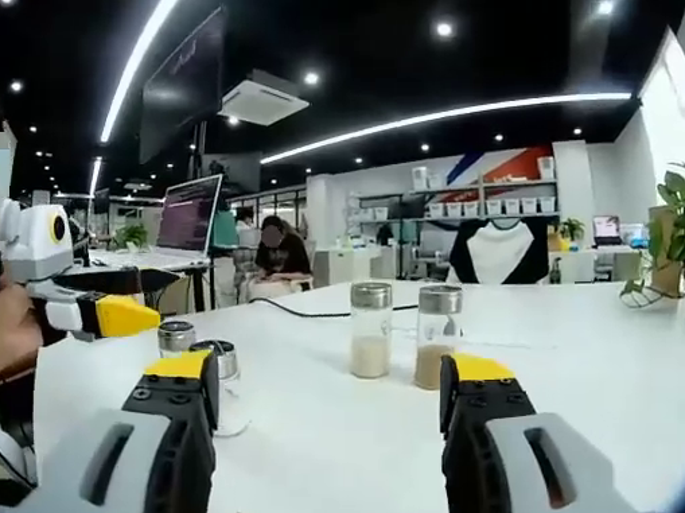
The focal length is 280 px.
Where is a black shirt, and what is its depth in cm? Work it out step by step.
Position in the image: (288, 259)
Endpoints: (257, 252), (306, 254)
Span in pixels = √((306 − 257)² + (254 − 252)²) = 49 px
Physical span ≈ 43.6 cm
Depth = focal length × physical span / span in pixels = 280 × 43.6 / 49 = 249.1 cm
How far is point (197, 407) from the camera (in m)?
0.061
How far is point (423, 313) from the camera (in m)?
0.310
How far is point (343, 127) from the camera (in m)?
4.679
